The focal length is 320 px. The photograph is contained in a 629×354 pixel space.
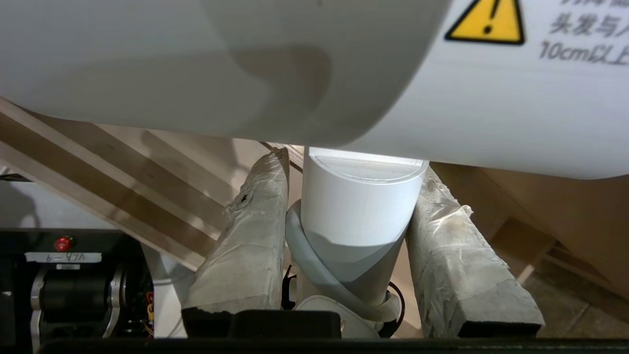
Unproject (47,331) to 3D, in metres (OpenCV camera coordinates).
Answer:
(-0.549, 0.314, 0.641)

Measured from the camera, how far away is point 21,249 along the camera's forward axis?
58.7 cm

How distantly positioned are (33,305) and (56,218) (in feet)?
0.63

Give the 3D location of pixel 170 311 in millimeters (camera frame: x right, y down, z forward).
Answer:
(-319, 294, 691)

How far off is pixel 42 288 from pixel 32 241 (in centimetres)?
10.1

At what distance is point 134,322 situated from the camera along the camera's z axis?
2.197 feet

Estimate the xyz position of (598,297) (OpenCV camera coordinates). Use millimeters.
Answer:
(496, 210, 549)

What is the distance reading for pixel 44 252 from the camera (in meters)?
0.60

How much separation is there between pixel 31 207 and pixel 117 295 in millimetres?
226

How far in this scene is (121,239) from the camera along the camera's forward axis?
0.62 meters

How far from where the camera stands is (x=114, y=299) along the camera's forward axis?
629 millimetres

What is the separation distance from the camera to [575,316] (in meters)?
0.56

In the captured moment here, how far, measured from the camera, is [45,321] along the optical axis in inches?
25.13

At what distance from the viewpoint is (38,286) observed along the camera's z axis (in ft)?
2.00

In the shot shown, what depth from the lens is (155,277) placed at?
673 mm
